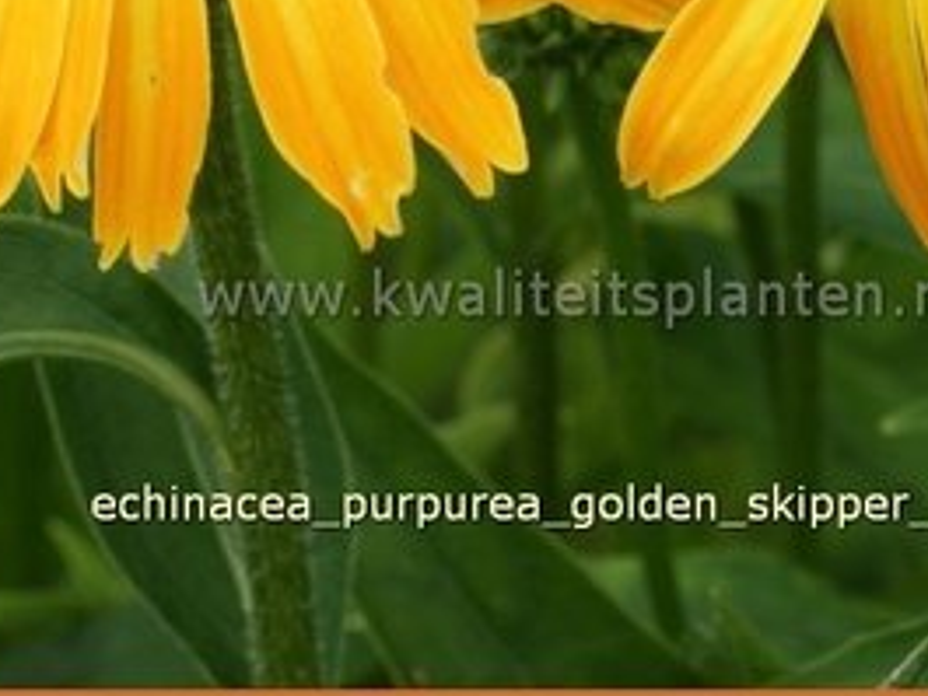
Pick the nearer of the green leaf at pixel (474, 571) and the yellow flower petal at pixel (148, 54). the yellow flower petal
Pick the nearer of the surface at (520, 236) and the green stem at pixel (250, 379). the green stem at pixel (250, 379)
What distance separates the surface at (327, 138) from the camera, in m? about 0.341 metres
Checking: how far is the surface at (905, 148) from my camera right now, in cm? about 35.7 centimetres
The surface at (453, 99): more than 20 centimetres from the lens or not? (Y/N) Y
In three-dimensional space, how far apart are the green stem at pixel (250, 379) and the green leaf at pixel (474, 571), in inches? about 2.0 inches
